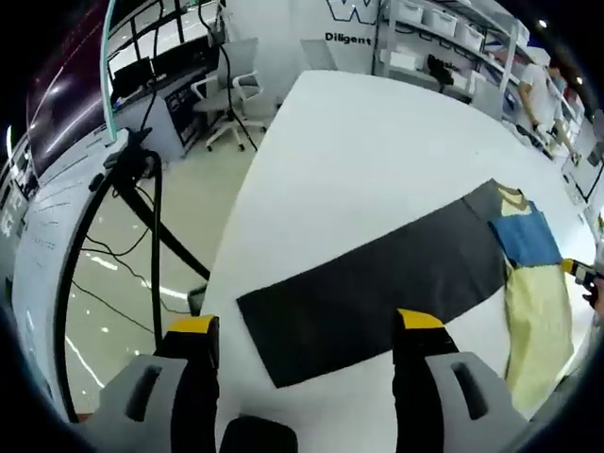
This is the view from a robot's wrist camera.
- the spot at 343,360 depth (from camera): 12.8 centimeters
- the spot at 330,375 depth (from camera): 11.9 centimeters
- the spot at 354,357 depth (from camera): 13.0 centimeters
